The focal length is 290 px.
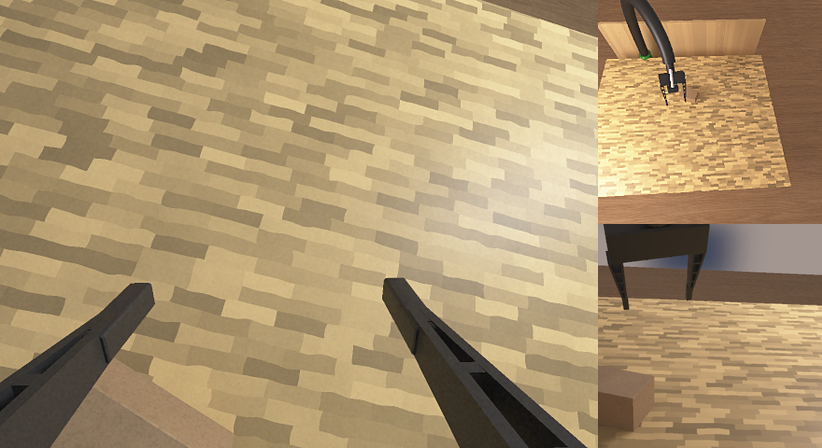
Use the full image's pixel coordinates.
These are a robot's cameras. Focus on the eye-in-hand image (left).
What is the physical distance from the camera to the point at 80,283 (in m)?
0.24

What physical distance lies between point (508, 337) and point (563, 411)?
0.250ft

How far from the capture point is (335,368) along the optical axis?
0.813ft

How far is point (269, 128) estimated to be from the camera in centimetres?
30.4

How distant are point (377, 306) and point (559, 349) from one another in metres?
0.19

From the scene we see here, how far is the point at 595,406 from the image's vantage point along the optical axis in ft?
0.89

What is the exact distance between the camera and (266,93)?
0.32m

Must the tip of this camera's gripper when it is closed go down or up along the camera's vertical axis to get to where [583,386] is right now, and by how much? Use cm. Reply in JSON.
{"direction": "down", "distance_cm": 12.4}

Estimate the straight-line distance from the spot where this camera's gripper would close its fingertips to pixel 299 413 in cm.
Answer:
16.8

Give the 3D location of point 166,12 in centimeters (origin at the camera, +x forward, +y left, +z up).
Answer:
(32.7, 14.9, 23.9)

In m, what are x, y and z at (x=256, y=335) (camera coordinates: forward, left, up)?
(0.246, 0.036, -0.095)

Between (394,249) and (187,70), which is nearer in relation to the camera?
(394,249)

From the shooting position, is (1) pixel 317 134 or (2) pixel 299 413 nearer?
(2) pixel 299 413

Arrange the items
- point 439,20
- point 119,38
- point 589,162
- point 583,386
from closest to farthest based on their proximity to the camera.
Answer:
point 583,386 < point 119,38 < point 589,162 < point 439,20

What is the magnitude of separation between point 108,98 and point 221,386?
0.952 feet

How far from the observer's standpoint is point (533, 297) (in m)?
0.29

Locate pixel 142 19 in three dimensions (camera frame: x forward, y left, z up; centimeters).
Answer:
(32.0, 17.3, 22.7)

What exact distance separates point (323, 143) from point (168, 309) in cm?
21.8

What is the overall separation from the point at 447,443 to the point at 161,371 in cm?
24.4

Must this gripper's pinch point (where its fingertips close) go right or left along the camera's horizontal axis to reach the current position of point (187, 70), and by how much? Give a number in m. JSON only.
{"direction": "left", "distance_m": 0.107}

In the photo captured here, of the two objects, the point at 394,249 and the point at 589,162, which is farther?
the point at 589,162

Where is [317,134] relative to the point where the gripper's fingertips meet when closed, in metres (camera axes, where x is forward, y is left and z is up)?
(0.188, -0.032, 0.125)

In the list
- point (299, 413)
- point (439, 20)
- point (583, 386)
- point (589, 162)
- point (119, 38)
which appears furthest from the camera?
point (439, 20)

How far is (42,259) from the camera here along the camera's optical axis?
0.787 feet

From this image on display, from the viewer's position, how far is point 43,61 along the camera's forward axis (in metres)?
0.29

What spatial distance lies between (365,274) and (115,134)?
27.5 centimetres

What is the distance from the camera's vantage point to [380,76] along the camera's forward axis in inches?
13.56
